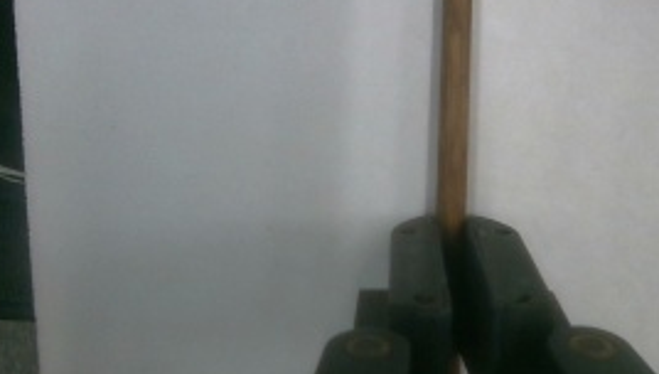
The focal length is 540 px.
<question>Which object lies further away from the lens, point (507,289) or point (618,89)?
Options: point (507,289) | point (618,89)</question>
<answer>point (618,89)</answer>
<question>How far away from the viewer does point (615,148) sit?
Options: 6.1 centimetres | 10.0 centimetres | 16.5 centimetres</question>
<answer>10.0 centimetres</answer>
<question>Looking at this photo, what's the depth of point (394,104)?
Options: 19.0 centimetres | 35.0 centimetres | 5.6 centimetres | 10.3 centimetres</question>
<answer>10.3 centimetres</answer>
